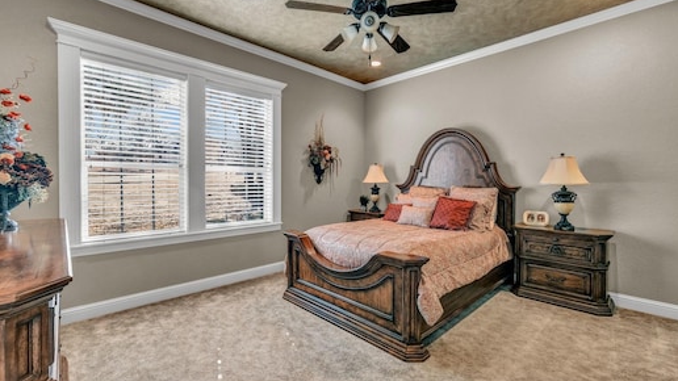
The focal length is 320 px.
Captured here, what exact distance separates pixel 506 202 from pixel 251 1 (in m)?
3.51

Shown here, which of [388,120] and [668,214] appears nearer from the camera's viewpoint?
[668,214]

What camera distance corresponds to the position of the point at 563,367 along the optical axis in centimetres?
207

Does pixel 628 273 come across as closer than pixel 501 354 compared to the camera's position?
No

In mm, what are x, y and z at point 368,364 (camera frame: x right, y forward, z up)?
(205, 2156, -1182)

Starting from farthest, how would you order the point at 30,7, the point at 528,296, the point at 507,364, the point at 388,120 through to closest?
the point at 388,120 → the point at 528,296 → the point at 30,7 → the point at 507,364

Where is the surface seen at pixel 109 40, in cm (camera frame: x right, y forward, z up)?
(-207, 291, 136)

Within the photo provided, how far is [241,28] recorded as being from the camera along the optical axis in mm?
3505

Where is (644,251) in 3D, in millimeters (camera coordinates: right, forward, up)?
(2889, 2919, -577)

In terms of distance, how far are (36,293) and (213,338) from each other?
194cm

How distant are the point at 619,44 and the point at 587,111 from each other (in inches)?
26.1

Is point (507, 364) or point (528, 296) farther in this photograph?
point (528, 296)

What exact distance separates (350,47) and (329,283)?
286cm

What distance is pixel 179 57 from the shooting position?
3.32 m

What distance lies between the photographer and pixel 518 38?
3.63 meters

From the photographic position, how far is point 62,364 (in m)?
1.90

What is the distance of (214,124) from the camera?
3695mm

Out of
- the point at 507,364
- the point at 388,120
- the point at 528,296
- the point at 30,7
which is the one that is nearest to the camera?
the point at 507,364

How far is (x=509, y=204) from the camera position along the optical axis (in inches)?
147

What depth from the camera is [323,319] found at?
2.82m

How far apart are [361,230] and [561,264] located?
2.00 metres

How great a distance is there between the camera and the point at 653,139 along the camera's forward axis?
2872 millimetres

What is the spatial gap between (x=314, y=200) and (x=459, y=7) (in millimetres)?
3012
